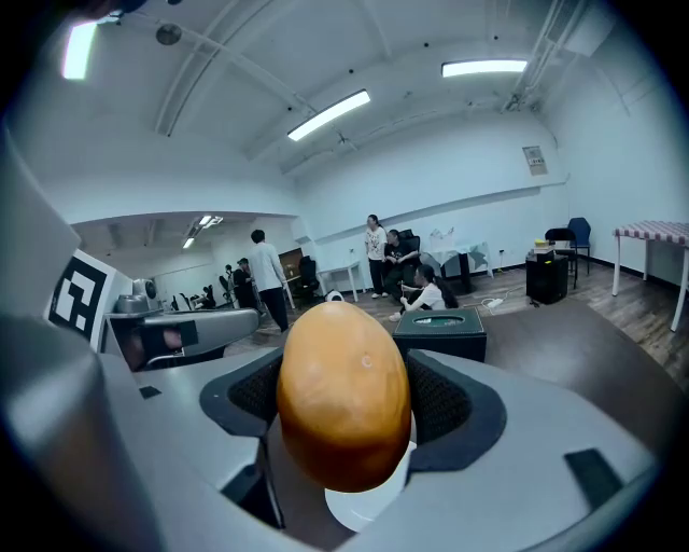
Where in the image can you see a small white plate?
(361, 511)

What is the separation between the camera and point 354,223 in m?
3.65

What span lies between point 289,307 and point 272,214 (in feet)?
7.77

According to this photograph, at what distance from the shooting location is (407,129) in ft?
8.59

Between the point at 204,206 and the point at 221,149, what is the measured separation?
1.25 m

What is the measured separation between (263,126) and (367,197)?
2508mm

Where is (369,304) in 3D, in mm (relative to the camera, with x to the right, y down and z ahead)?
(475, 648, 3078)

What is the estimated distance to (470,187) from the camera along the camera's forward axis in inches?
96.44

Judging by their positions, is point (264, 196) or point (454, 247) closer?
point (454, 247)

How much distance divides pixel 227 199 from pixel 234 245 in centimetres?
430.6

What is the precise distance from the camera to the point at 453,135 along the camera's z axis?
2.28m

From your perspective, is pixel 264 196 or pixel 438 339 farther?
pixel 264 196

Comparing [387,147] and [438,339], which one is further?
[387,147]

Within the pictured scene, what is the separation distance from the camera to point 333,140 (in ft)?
9.71

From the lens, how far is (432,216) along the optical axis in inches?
116.50

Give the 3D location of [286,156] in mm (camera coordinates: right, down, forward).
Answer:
(-1361, -2669, 3269)

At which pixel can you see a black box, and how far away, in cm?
[439, 332], 32.3 cm

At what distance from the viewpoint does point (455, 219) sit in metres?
2.77

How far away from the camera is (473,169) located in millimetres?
2331
